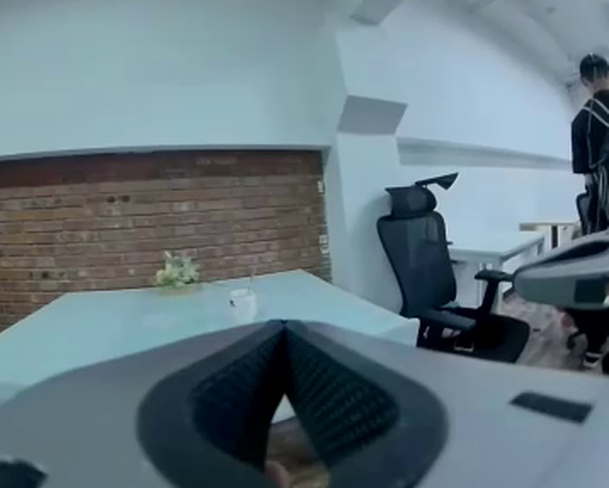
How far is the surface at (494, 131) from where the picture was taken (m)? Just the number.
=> 1.958
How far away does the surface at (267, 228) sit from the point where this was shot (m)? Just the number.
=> 1.335
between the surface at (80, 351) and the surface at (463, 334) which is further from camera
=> surface at (463, 334)
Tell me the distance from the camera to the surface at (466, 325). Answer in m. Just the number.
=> 0.836
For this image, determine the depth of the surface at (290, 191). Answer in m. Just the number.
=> 1.366
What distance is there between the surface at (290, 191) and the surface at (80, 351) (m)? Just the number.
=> 1.139
